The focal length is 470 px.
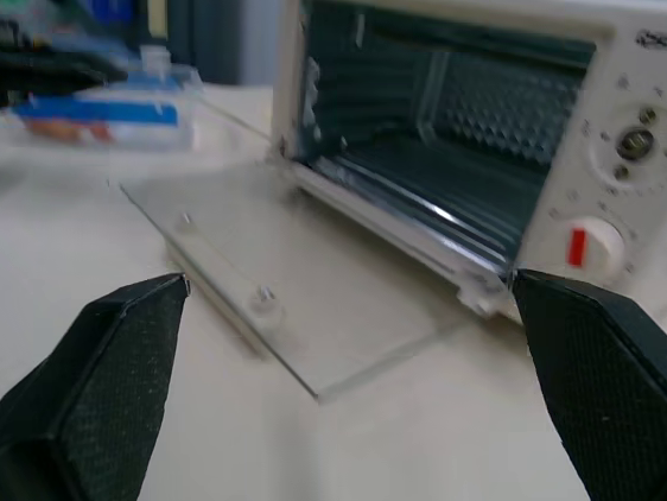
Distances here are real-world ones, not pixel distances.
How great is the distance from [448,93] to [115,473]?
51.3 cm

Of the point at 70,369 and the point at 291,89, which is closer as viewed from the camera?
the point at 70,369

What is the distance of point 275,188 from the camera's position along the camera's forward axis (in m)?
0.460

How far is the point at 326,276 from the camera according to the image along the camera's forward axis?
329 millimetres

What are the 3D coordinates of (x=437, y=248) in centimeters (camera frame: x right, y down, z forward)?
(7.1, -0.1, 32.3)

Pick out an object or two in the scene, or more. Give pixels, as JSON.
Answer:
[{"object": "door", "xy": [303, 284]}]

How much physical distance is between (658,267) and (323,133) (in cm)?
29.6

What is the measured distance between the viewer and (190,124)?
0.527m

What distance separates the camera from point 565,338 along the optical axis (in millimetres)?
81

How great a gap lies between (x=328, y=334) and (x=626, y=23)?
214mm

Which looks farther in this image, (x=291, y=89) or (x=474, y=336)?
(x=291, y=89)

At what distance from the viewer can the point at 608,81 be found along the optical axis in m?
0.225

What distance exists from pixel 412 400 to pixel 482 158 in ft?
1.122

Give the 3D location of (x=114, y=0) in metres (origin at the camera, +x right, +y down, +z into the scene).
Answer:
(-0.508, -0.581, 1.085)

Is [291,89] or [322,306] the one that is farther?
[291,89]

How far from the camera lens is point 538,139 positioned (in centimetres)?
46.3

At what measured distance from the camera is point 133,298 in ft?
0.255

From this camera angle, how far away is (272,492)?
18.8 cm
